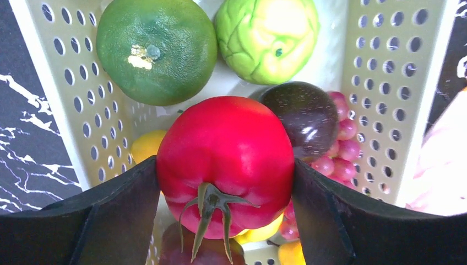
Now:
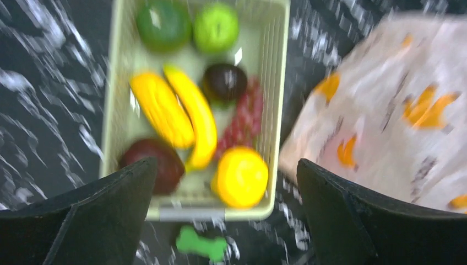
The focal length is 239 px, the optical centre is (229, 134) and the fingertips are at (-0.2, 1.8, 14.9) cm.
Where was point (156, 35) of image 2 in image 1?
[145, 87]
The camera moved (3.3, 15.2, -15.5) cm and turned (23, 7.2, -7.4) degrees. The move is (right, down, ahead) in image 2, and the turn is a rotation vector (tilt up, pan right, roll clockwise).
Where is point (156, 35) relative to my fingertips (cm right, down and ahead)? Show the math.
Same point in image 1: (145, 87)
Lens distortion: small
Corrected for the turn = (145, 87) rotated by (-23, -7.2, 7.4) degrees = (111, 171)
Disparity in y = 171 - 35 = 136 px
Pixels from centre = 171 - 134 = 37 px
Depth = (focal length * move down - pixels from centre * move ahead) / disparity = (239 * 15.2 - 37 * (-15.5)) / 136 = (3632.8 - (-573.5)) / 136 = 4206.3 / 136 = 30.9 cm
Right of the camera = (x - centre x) * depth / focal length = (156 - 229) * 30.9 / 239 = -9.4 cm
Down from the camera = (y - centre y) * depth / focal length = (35 - 134) * 30.9 / 239 = -12.8 cm
Offset = (right, down, depth) - fingertips = (-9.4, -12.8, 30.9) - (-0.2, 1.8, 14.9) = (-9.2, -14.6, 16.0) cm
If I closed now, would that point be between the fingertips? no
